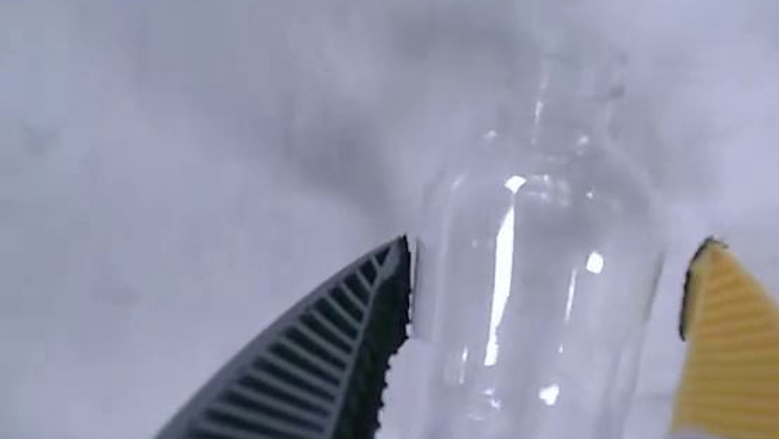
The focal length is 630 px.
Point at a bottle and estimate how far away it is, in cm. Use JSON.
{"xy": [539, 251], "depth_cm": 12.4}
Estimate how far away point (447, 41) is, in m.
0.122
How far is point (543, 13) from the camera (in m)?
0.121
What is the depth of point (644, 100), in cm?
12.8
